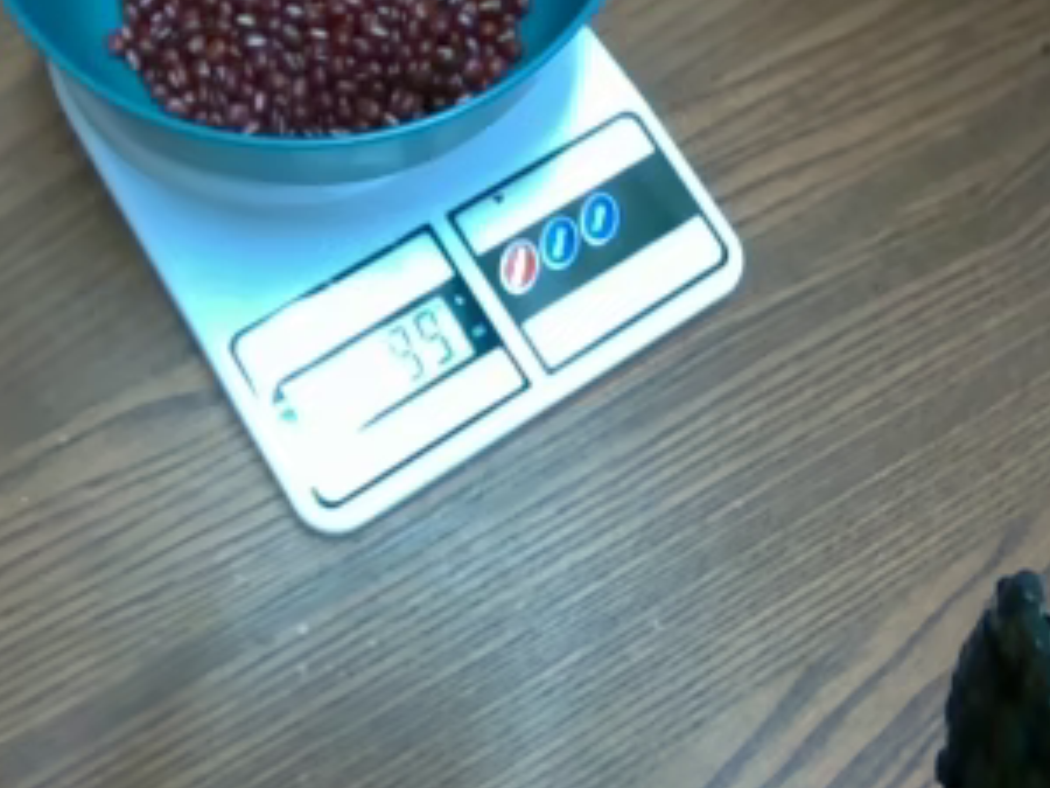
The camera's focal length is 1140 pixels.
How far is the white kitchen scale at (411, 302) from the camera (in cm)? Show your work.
True size ≈ 15.0 cm
Opposite edges: (184, 312), (615, 64)
Size in the image = √((615 - 184)² + (312 - 64)²) = 497 px
Depth = focal length × true size / size in the image = 1140 × 15.0 / 497 = 34.4 cm
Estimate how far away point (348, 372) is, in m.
0.321
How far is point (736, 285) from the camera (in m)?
0.354
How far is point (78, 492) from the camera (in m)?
0.324
